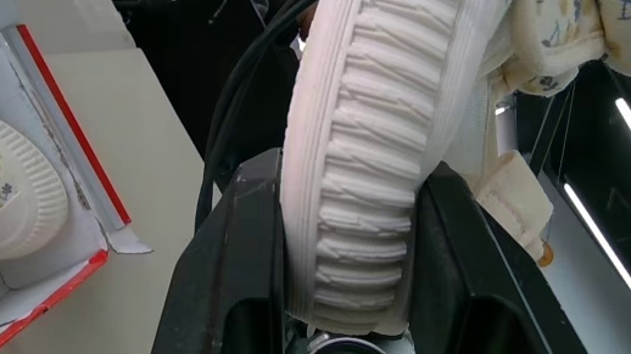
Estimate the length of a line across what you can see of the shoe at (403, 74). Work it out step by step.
Actual span: about 2.5 cm
Edges: (309, 41), (468, 98)
Apparent span = sqrt((468 - 309)^2 + (98 - 41)^2) = 169 px
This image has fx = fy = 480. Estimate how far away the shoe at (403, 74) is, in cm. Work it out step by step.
Depth = focal length * actual span / apparent span = 480 * 2.5 / 169 = 7.1 cm
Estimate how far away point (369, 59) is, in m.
0.067
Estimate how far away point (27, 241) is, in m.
0.241
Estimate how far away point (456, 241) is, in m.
0.064
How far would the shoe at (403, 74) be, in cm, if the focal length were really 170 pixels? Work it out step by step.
Depth = focal length * actual span / apparent span = 170 * 2.5 / 169 = 2.5 cm
